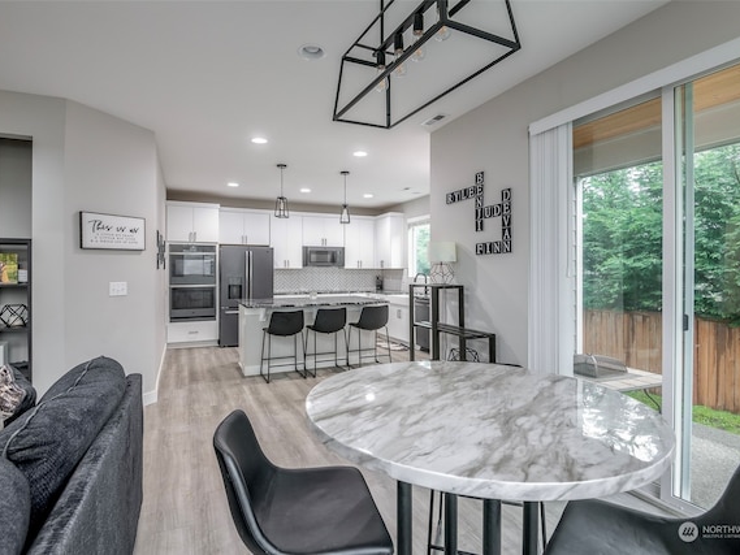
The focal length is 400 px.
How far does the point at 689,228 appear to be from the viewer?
212cm

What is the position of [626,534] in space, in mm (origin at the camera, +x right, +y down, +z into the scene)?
(743, 748, 1188)

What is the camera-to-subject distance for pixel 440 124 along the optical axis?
3841 millimetres

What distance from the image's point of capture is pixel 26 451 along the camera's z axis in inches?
39.8

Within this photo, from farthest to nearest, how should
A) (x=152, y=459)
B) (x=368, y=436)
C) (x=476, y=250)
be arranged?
(x=476, y=250), (x=152, y=459), (x=368, y=436)

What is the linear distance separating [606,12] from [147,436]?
161 inches

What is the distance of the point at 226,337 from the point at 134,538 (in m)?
4.91

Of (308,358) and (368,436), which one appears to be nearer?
(368,436)

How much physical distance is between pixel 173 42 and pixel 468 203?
2497 millimetres

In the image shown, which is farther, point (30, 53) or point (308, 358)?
point (308, 358)

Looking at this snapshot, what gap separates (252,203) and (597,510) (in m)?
7.19

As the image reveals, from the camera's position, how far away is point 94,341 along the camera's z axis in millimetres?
3400

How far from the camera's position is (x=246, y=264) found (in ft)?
21.8

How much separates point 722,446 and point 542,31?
2474 mm

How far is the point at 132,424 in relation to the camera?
5.59 ft

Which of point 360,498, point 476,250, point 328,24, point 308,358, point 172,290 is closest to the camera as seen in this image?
point 360,498

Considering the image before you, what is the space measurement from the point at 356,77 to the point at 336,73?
6.7 inches

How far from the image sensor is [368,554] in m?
1.06

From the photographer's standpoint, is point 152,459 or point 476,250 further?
point 476,250

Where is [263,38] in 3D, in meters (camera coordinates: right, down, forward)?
(-0.64, -1.44, 2.40)

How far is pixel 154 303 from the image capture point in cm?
396

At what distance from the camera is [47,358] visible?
124 inches

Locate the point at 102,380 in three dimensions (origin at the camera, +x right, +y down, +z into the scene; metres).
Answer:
(-1.08, 0.41, 1.58)
